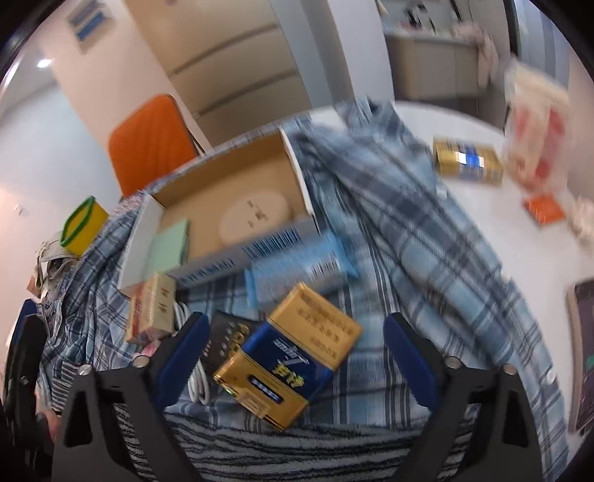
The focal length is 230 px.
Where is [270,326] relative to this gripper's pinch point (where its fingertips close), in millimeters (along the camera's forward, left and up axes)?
(7, 17, -11)

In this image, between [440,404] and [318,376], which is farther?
[318,376]

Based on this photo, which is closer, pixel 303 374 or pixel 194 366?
pixel 194 366

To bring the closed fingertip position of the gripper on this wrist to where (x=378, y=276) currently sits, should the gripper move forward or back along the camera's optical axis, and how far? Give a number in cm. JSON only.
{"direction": "forward", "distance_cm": 3.5}

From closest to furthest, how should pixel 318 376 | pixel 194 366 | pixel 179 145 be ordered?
pixel 194 366 → pixel 318 376 → pixel 179 145

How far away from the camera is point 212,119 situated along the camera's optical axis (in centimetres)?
87.3

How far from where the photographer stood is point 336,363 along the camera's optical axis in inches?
5.07

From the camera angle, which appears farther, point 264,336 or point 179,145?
point 179,145

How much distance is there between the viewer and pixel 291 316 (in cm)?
14.0

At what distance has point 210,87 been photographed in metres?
0.744

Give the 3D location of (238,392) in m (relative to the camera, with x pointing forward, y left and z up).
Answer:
(0.116, 0.035, -0.087)

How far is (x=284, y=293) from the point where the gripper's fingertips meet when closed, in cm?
4.0

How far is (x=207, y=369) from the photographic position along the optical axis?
0.150 m

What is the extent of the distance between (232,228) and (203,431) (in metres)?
0.199

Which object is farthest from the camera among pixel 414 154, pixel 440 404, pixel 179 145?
pixel 179 145

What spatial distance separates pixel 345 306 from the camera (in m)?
0.169

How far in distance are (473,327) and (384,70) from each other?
4.100ft

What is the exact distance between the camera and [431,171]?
7.89 inches

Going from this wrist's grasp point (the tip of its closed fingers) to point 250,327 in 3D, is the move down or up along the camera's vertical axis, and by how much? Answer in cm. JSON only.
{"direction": "down", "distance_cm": 2.1}

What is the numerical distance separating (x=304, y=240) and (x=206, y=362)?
0.424ft

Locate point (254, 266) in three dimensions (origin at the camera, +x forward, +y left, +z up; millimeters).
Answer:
(191, 35, -14)

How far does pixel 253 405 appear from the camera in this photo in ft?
0.370

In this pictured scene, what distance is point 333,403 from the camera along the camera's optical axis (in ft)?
0.414

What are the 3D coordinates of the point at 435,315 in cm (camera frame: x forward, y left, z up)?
(13.1, -9.5, -4.5)

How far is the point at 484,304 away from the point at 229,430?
0.188 metres

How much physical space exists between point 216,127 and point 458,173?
1025 millimetres

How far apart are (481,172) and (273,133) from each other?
27.2 cm
